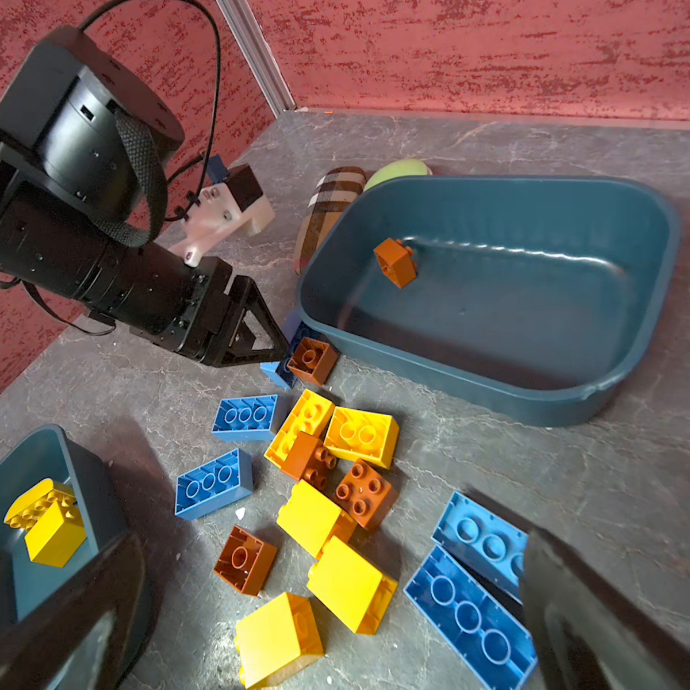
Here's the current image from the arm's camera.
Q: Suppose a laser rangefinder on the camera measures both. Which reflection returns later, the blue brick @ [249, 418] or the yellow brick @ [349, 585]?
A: the blue brick
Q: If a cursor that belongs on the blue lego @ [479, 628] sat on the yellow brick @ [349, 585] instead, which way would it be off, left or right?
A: left
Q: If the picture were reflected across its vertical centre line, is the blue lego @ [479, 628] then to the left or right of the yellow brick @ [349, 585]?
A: left
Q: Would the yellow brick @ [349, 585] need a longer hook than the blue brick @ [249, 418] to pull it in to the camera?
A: no
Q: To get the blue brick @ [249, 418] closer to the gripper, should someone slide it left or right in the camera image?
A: right
